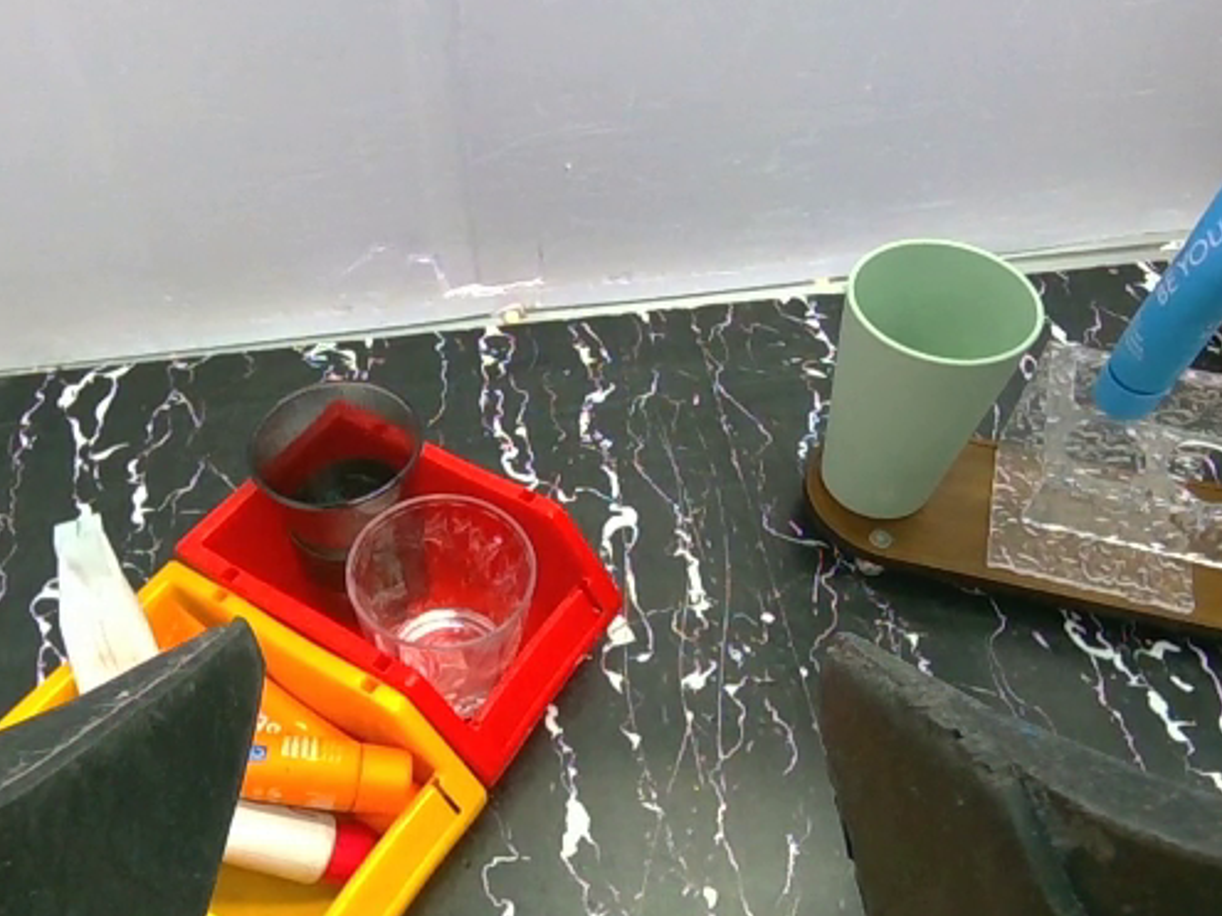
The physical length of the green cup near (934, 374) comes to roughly 0.14 meters.
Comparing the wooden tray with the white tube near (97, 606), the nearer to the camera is the white tube.
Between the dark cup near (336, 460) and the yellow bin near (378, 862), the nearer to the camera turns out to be the yellow bin.
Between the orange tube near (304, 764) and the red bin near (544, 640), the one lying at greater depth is the red bin.
